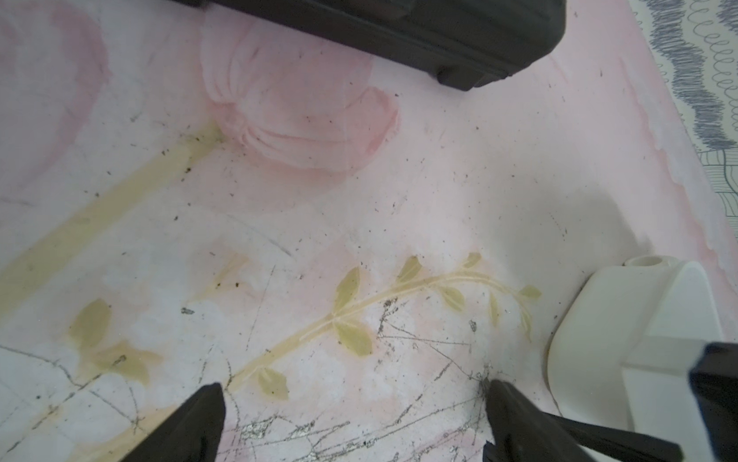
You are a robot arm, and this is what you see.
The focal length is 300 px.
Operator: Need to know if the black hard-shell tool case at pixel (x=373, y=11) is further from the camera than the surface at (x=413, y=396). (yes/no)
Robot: No
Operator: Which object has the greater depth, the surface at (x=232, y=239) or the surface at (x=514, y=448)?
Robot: The surface at (x=232, y=239)
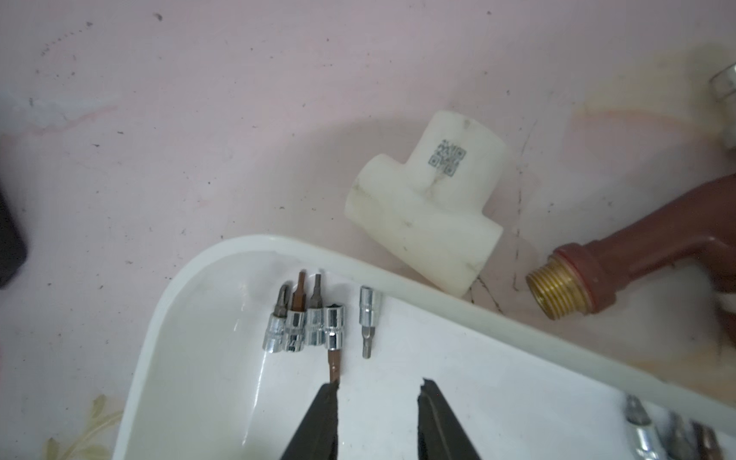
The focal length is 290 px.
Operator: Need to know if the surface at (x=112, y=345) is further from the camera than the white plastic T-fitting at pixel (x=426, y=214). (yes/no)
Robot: Yes
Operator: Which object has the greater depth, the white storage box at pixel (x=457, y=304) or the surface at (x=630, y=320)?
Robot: The surface at (x=630, y=320)
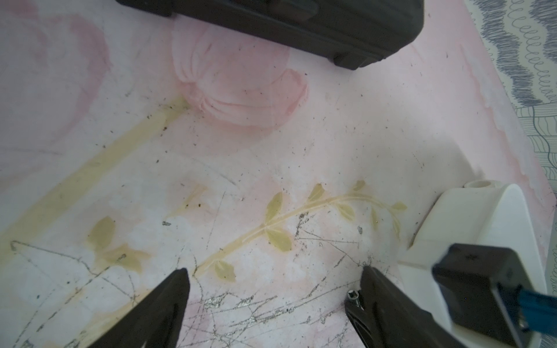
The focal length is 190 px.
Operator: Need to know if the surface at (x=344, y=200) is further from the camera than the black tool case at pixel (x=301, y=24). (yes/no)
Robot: Yes
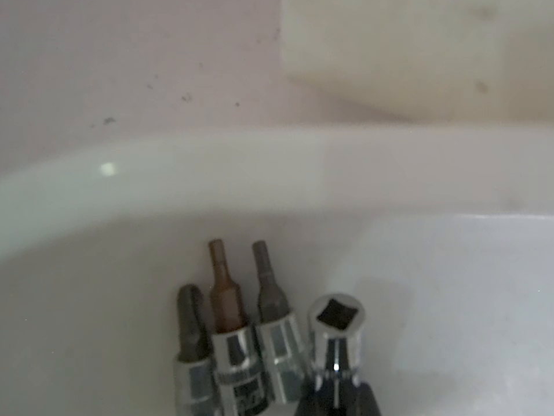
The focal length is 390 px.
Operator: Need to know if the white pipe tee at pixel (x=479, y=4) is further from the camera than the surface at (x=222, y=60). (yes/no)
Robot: No
